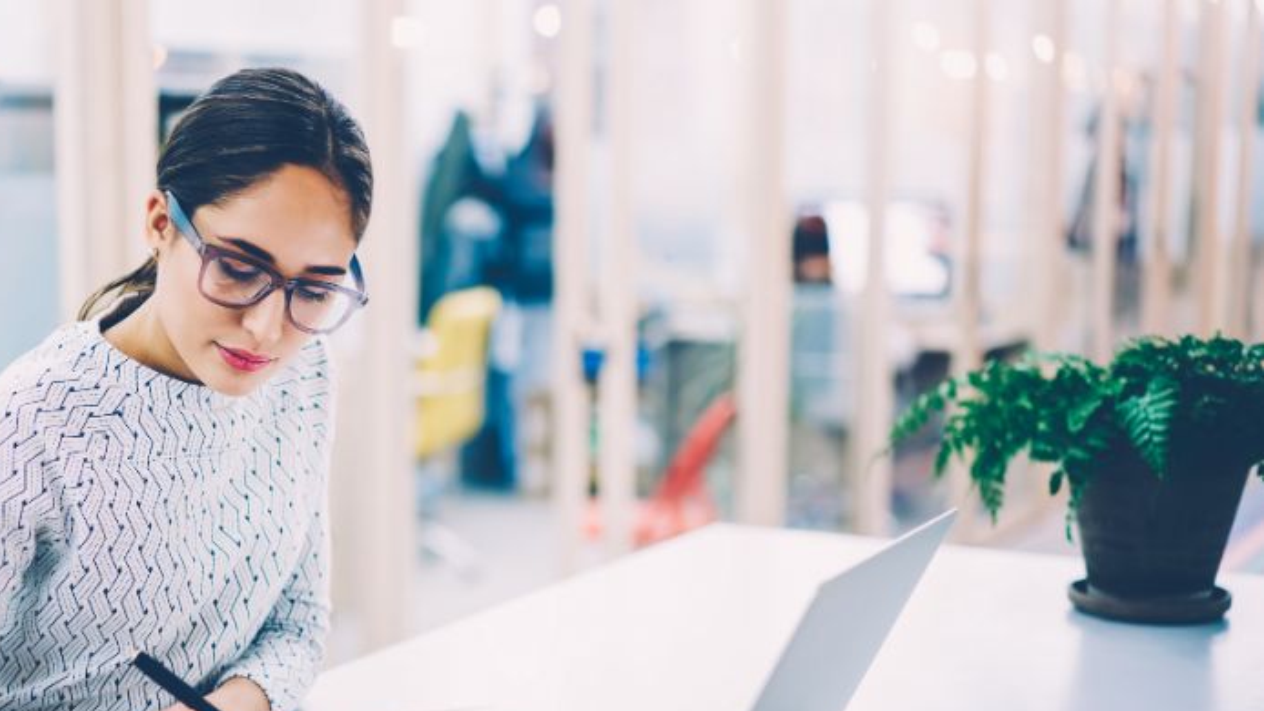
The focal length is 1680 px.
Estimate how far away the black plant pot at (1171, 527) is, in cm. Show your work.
Opposite edges: (1075, 516), (1236, 516)
Real size ≈ 19.3 cm
Size in the image = 1236 − 1075 = 161 px
Depth = focal length × real size ÷ size in the image = 1680 × 19.3 ÷ 161 = 201.4 cm
